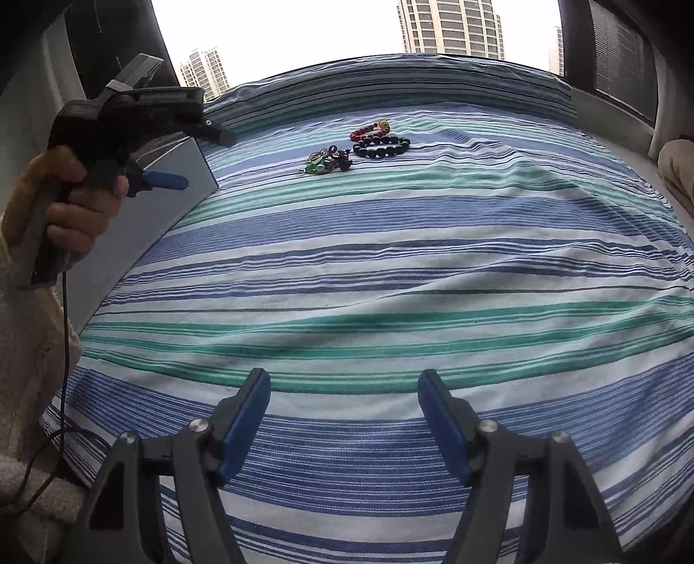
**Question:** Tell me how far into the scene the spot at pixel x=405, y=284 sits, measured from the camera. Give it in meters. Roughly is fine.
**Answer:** 0.18m

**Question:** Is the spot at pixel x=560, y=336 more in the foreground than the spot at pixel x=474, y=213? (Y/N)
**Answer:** Y

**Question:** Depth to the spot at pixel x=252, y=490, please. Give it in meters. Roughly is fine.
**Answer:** 0.11m

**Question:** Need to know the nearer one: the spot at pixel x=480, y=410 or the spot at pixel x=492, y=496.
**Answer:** The spot at pixel x=492, y=496

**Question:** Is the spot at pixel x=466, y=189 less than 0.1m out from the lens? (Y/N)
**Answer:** N

